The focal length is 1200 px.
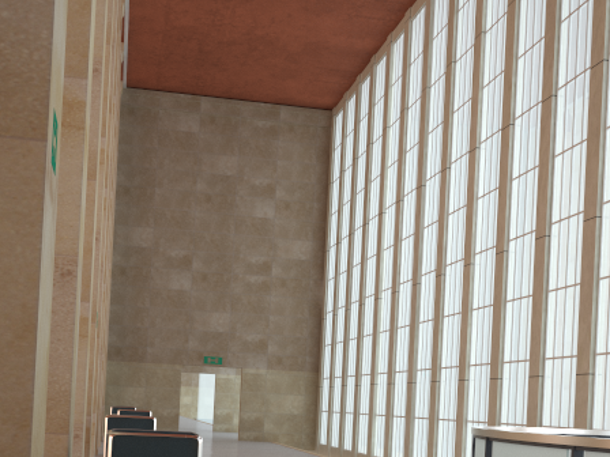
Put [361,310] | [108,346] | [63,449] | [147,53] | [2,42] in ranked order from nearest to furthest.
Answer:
[2,42] < [63,449] < [361,310] < [147,53] < [108,346]

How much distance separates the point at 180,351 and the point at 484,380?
29.6m

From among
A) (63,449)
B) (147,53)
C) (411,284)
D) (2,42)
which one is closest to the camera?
(2,42)

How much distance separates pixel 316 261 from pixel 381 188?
13794 mm

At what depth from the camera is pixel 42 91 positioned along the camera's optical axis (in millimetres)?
8012

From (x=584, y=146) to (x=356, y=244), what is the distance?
91.7 feet

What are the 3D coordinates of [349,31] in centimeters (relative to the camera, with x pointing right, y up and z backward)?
(189, 797, -5103)

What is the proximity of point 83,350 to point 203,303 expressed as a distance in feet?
135

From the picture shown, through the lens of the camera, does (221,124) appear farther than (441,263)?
Yes

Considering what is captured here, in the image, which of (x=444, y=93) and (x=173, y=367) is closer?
(x=444, y=93)

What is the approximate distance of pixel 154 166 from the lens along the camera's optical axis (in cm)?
6252

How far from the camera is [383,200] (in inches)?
1950

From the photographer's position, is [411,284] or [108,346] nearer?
[411,284]

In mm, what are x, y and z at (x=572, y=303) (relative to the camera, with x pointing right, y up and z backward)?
(6241, -1723, -27787)

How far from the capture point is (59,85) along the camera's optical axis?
8.97m

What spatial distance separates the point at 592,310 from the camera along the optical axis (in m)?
26.2

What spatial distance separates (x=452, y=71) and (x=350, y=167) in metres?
18.4

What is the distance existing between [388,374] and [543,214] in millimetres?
17283

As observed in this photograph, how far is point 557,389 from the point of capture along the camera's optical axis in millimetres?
28209

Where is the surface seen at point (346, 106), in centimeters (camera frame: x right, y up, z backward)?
(208, 586, -6015)

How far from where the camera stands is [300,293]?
6275 cm

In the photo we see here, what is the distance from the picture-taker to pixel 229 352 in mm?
61777

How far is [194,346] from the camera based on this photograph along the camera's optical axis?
61.6m
